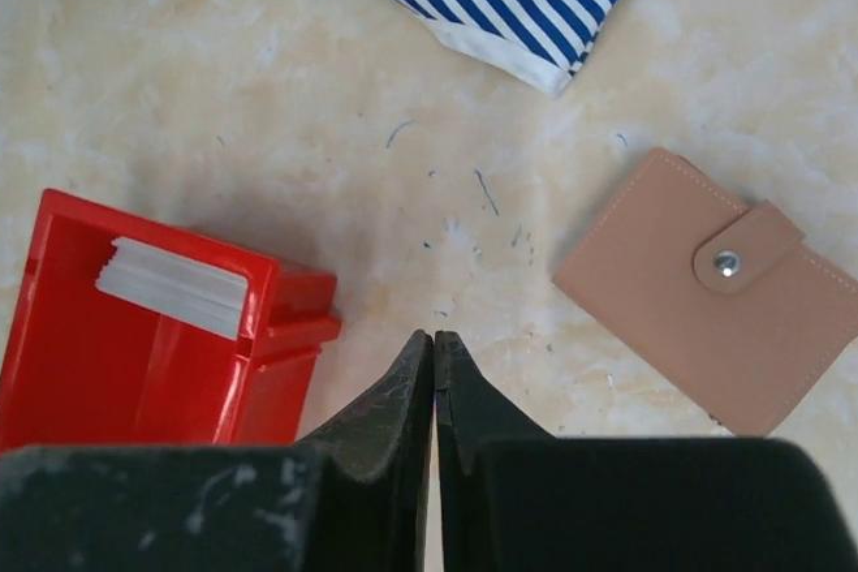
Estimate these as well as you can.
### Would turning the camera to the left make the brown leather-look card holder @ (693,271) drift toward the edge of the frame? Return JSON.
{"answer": "yes"}

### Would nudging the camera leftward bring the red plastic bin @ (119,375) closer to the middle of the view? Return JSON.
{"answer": "yes"}

